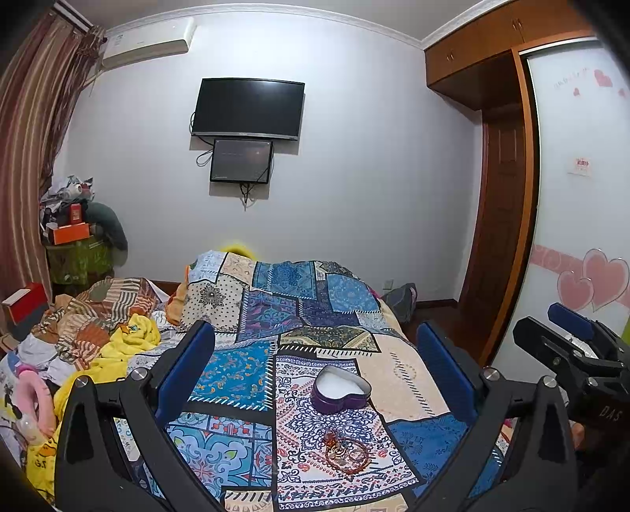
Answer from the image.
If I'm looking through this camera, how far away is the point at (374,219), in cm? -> 178.6 cm
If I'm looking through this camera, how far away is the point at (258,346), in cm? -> 49.0 cm
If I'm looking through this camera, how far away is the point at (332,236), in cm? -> 175.7 cm
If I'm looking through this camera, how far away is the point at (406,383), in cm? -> 41.7 cm
